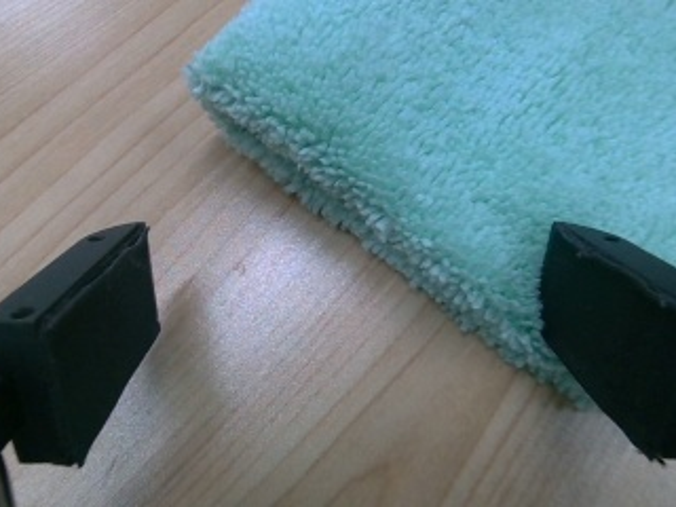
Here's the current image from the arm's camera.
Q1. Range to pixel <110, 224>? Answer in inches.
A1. Approx. 4.4 in

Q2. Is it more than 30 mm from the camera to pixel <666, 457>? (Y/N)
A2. Y

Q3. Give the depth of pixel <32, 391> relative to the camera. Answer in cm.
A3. Approx. 6.1 cm

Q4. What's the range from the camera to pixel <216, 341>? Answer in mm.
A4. Approx. 104 mm

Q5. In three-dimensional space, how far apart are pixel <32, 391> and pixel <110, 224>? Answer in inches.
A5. Approx. 2.4 in

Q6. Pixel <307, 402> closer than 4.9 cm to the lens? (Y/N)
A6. N

